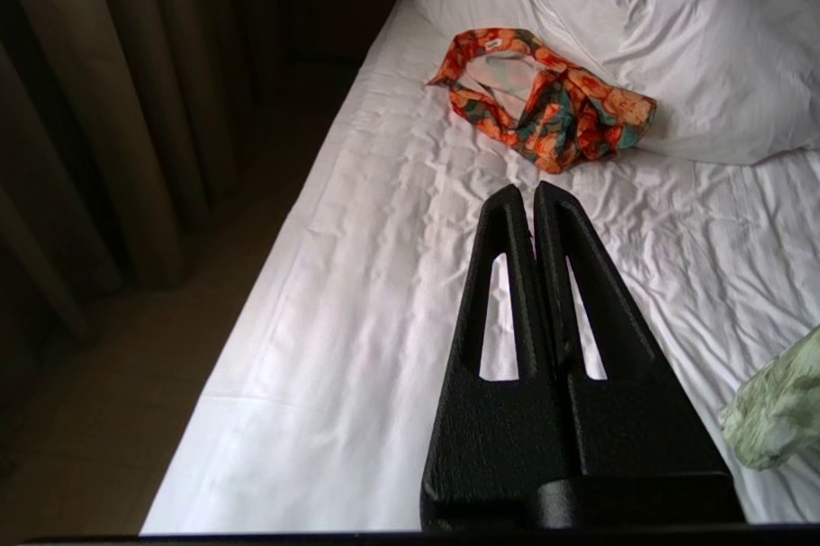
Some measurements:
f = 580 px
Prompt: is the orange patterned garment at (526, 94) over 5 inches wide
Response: Yes.

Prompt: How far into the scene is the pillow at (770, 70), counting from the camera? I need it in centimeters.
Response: 108.2 centimeters.

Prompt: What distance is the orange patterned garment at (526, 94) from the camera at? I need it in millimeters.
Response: 1114 millimeters.

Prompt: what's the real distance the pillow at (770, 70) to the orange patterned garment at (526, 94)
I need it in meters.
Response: 0.461 meters.

